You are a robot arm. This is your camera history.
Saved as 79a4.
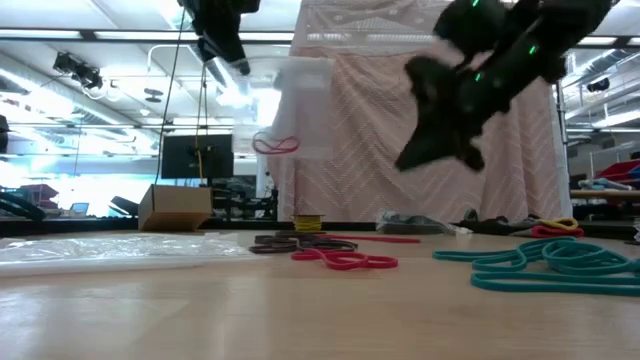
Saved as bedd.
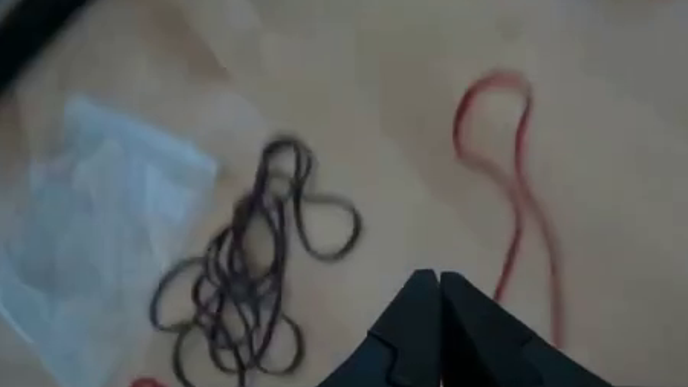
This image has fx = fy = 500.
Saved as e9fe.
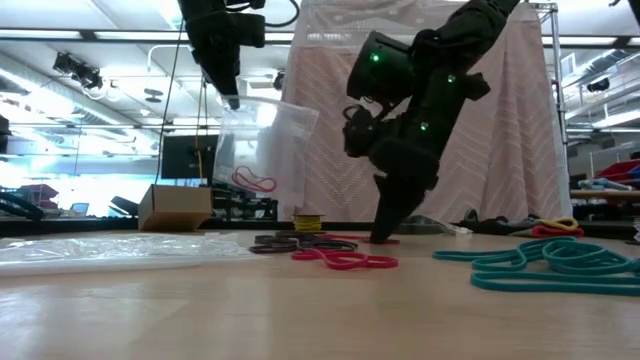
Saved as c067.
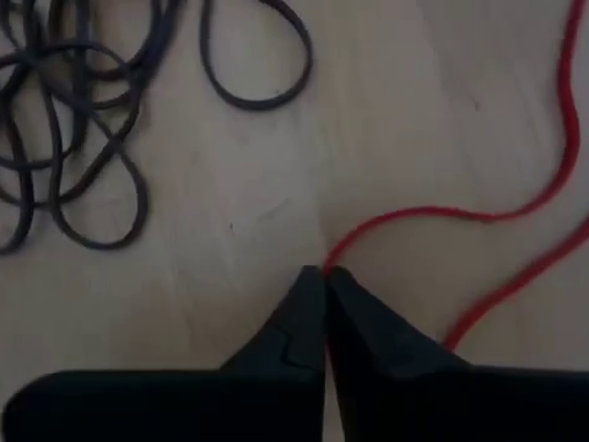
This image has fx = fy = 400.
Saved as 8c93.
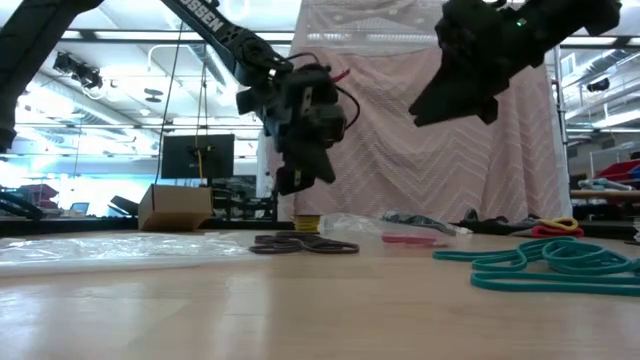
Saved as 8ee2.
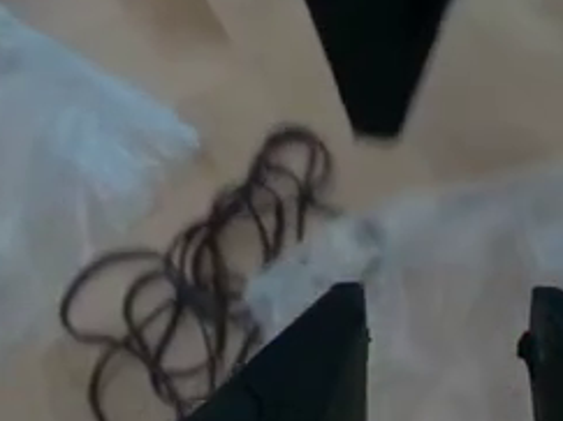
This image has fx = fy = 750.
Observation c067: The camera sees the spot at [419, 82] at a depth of 4.5 inches.
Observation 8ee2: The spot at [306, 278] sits 11.4 inches from the camera.
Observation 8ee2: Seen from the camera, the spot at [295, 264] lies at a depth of 11.6 inches.
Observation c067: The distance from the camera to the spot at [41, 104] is 4.7 inches.
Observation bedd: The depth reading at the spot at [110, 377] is 10.9 inches.
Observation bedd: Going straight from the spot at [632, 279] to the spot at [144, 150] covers 11.9 inches.
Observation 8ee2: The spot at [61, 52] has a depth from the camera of 16.3 inches.
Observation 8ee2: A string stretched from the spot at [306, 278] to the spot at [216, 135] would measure 3.6 inches.
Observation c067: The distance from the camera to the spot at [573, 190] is 4.3 inches.
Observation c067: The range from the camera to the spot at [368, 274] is 4.4 inches.
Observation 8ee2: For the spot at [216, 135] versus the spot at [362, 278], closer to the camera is the spot at [362, 278].
